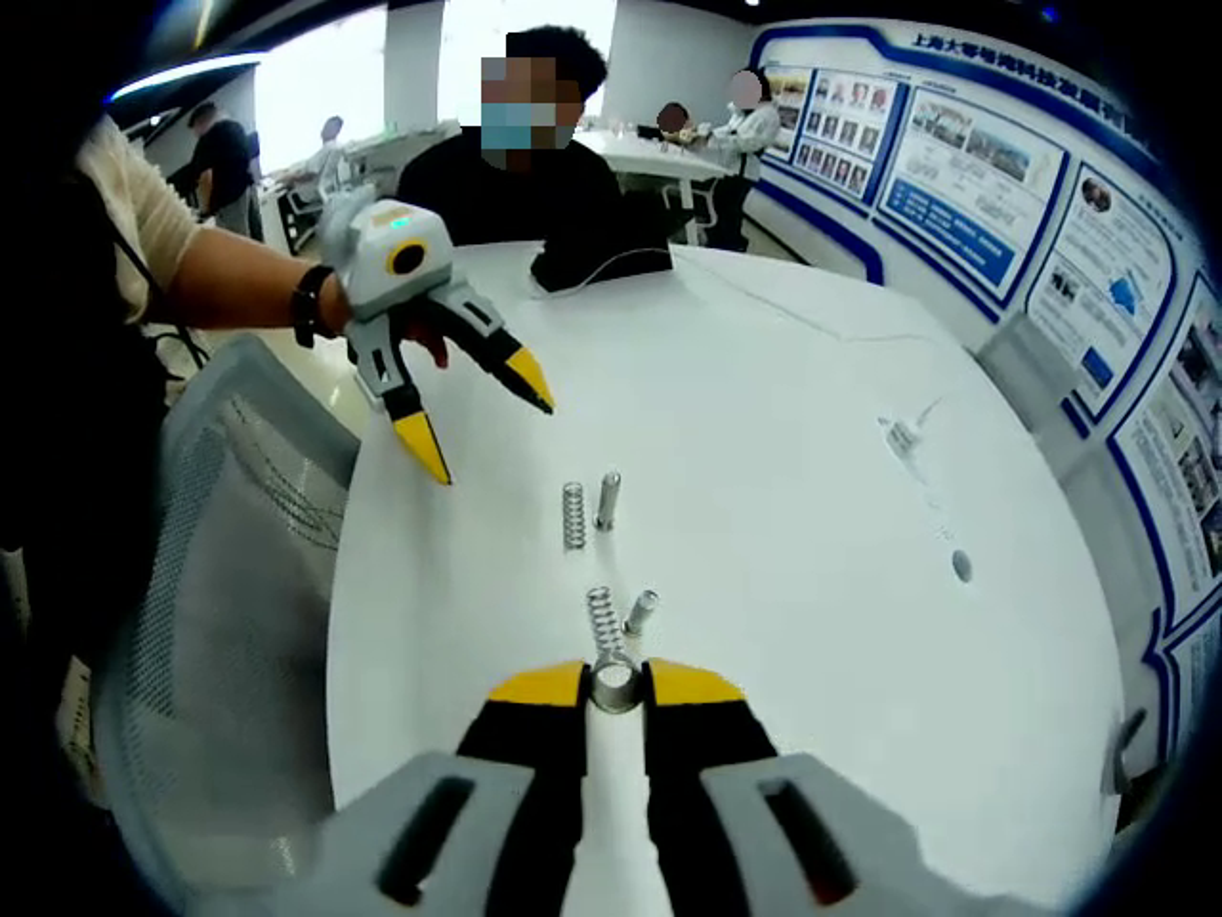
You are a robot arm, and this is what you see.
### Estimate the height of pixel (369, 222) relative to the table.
Approx. 20.5 cm.

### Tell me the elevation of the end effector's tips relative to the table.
Approx. 13.2 cm.

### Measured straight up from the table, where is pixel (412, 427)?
Approx. 9.8 cm.

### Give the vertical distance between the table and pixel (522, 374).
Approx. 9.7 cm.

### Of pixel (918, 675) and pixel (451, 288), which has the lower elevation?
Pixel (918, 675).

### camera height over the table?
Approx. 26.8 cm.

